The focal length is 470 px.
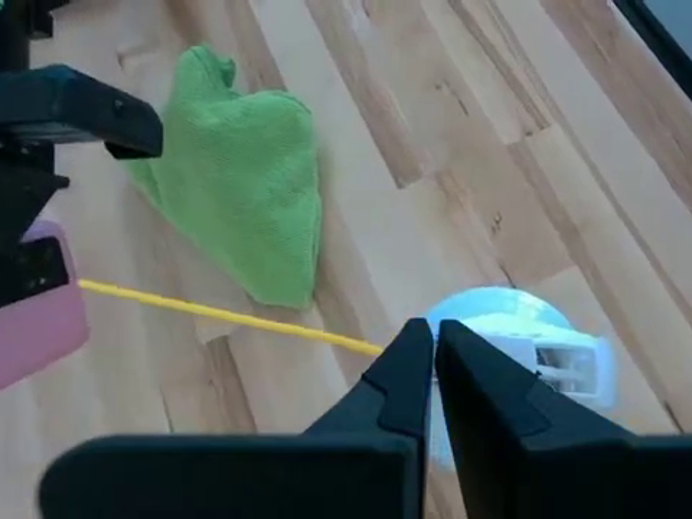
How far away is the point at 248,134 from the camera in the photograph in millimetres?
314

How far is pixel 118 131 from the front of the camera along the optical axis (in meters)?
0.183

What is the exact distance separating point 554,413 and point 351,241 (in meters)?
0.287

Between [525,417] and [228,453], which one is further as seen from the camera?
[525,417]

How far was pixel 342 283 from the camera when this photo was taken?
1.108ft

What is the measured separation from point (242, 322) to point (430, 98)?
0.222 m

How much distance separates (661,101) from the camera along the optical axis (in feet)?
1.060

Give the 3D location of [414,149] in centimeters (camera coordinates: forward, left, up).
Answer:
(35.5, -5.3, 8.4)

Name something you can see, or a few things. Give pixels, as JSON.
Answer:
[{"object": "thin yellow cable", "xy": [219, 313]}]

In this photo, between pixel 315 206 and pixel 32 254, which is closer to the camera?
pixel 32 254

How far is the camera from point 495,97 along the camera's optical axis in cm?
35.3

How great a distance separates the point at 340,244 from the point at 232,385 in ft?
0.409

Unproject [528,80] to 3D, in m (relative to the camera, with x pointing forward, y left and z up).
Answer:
(0.351, -0.142, 0.140)

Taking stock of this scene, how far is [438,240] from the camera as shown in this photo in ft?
1.087

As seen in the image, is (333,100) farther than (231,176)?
Yes

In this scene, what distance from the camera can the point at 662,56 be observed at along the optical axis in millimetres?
332

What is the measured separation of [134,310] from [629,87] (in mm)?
408

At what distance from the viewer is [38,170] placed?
0.215 m
